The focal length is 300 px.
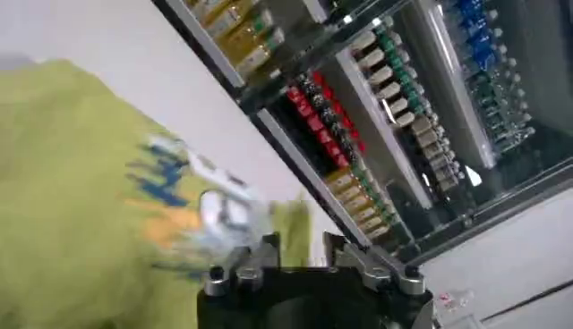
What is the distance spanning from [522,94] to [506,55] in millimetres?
218

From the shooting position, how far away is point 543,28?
121.4cm

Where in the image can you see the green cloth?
[300,223]

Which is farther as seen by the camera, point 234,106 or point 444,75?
point 444,75

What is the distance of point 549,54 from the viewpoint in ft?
4.129

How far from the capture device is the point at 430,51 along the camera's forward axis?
1.199m

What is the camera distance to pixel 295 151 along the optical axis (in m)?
1.188

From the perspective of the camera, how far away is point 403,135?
128.9cm

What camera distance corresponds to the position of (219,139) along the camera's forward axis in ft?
1.330

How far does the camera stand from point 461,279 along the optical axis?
8.227 feet

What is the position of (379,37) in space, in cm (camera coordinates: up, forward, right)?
(48.6, 108.8, 34.0)

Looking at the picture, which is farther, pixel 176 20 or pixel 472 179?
pixel 472 179

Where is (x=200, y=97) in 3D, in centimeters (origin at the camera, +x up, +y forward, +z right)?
(10.4, 42.9, -12.6)

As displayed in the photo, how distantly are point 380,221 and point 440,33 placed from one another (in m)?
0.847

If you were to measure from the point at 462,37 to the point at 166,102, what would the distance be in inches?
48.94

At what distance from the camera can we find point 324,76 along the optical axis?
1.381 metres

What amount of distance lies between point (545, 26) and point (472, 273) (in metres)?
2.009

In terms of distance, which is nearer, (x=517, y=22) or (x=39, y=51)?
(x=39, y=51)
